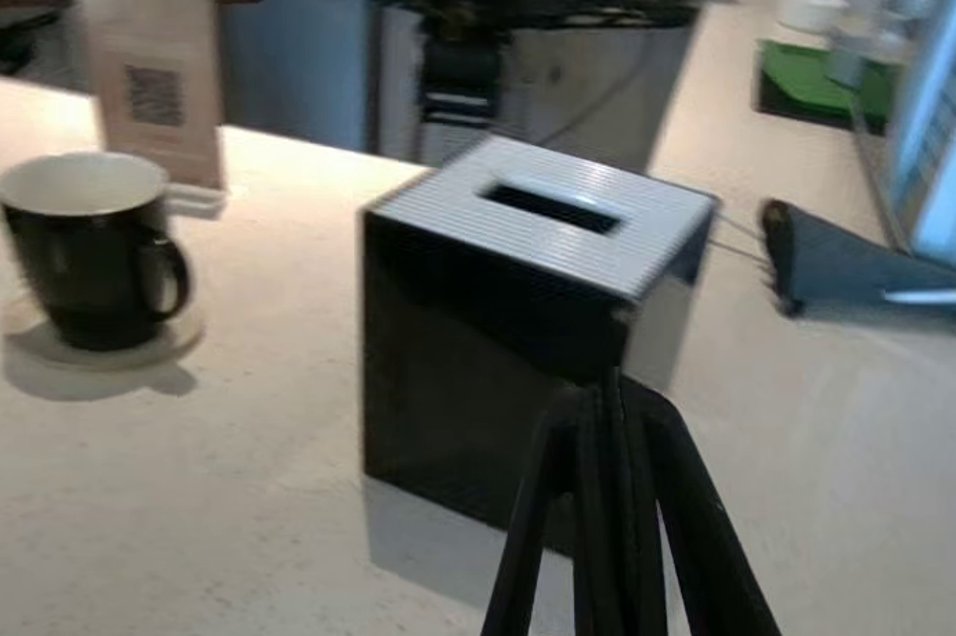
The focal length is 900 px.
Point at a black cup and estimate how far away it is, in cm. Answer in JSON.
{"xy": [104, 266], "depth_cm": 50.0}
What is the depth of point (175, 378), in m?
0.53
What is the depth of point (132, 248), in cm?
49.8
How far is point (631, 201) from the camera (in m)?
0.43
